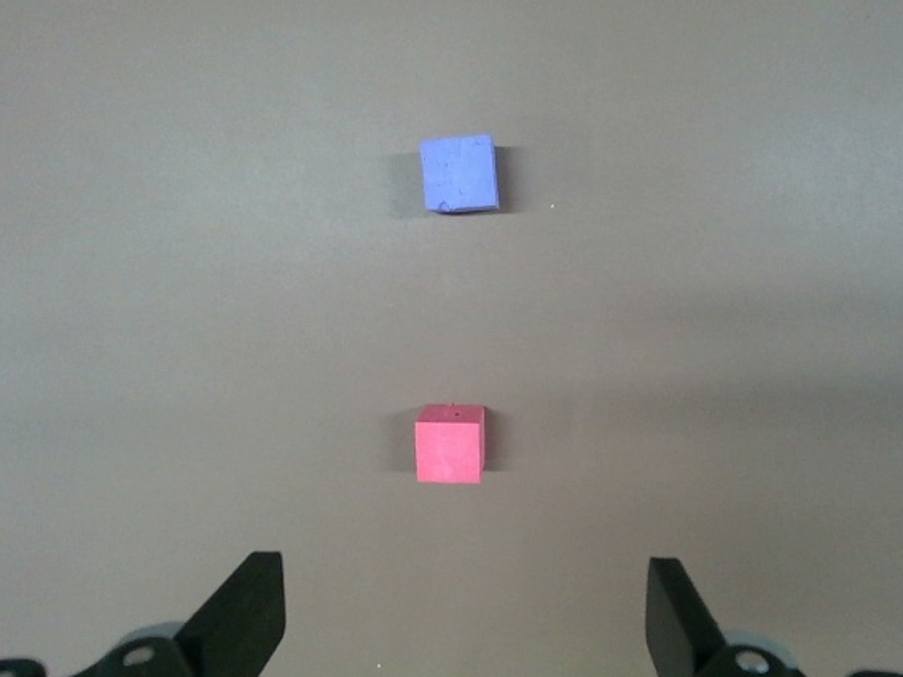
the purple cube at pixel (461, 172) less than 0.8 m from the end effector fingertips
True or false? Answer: True.
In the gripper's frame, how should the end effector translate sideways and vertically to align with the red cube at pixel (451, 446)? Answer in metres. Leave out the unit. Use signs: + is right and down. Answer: [-0.040, 0.055]
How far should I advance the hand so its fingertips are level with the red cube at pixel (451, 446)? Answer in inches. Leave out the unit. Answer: 16.0
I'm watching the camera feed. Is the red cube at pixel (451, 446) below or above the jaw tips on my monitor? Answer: Above.
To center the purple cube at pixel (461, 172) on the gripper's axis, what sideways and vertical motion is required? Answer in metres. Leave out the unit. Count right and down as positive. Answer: [-0.028, -0.188]
